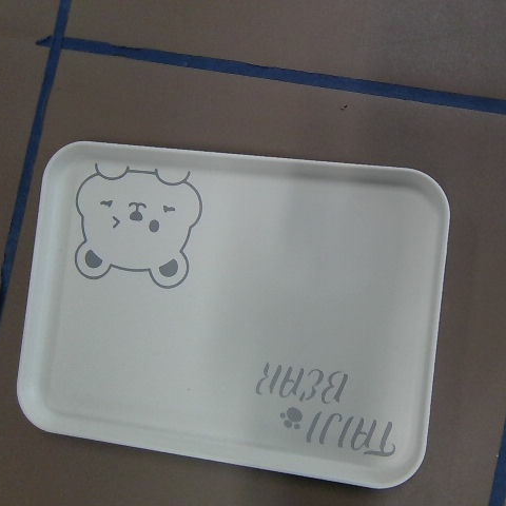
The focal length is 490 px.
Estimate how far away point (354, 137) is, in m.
0.36
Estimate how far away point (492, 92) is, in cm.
35.0
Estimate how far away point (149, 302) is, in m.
0.37
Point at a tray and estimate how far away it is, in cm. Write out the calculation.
Pixel: (234, 308)
Endpoints: (29, 290), (435, 332)
Apparent size = √((435 − 29)² + (332 − 290)²) = 408 px
True size ≈ 31.0 cm
Depth = focal length × true size ÷ apparent size = 490 × 31.0 ÷ 408 = 37.2 cm
